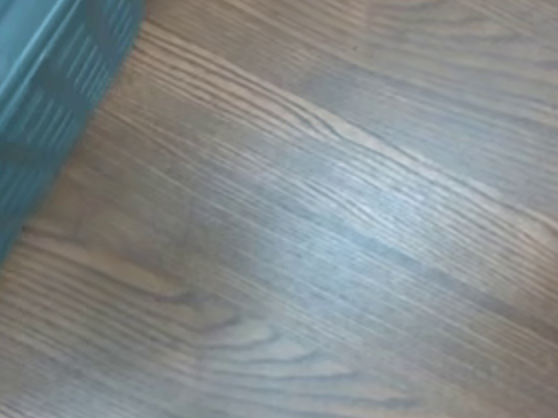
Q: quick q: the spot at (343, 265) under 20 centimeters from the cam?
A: No
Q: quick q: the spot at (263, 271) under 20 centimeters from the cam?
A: No
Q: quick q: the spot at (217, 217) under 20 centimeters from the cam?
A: No
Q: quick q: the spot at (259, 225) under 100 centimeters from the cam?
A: Yes
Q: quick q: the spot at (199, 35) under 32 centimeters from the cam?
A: No
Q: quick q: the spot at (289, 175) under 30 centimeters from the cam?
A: No
